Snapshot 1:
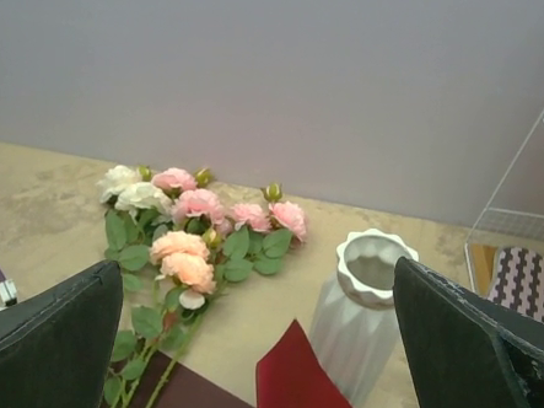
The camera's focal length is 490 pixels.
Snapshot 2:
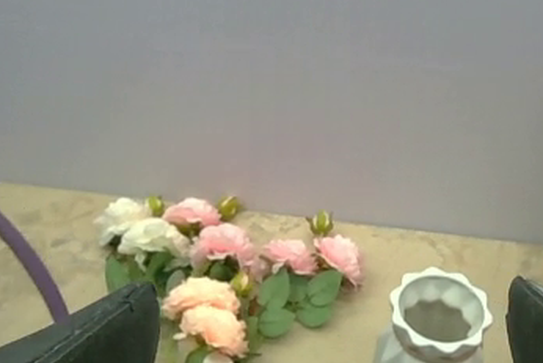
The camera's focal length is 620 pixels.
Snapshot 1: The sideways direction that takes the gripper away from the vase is left.
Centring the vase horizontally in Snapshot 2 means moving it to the left.
